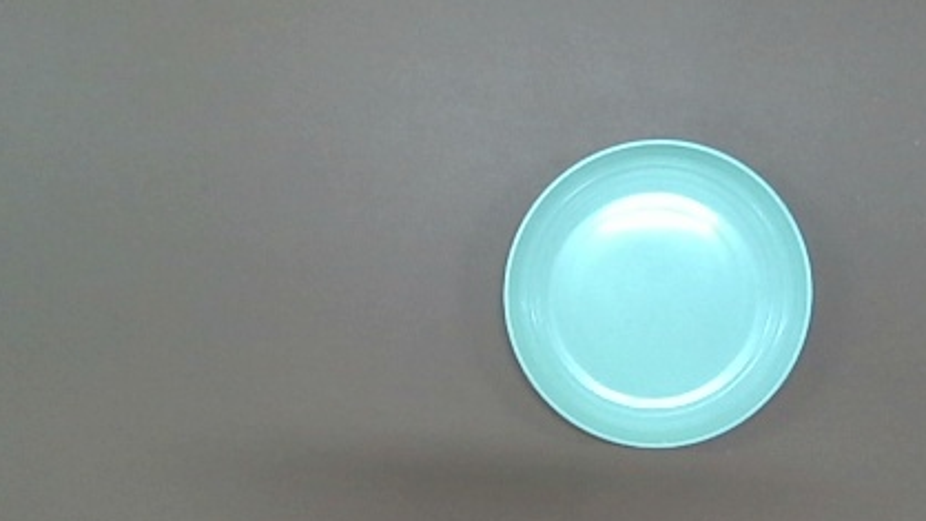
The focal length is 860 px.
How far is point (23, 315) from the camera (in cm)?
58.4
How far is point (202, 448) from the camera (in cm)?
59.4
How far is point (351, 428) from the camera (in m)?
0.59
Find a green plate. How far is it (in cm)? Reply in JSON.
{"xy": [656, 295], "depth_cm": 57.1}
